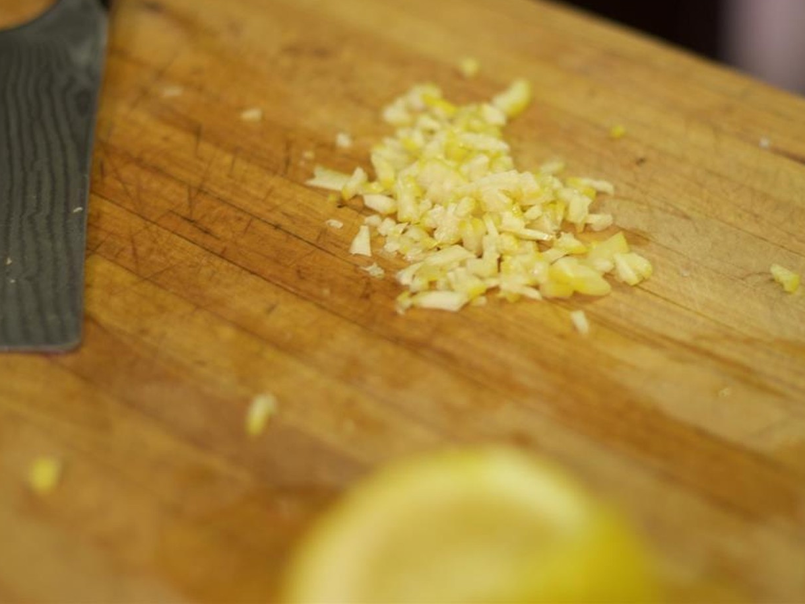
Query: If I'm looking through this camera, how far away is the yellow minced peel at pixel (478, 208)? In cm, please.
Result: Estimated at 34.0 cm.
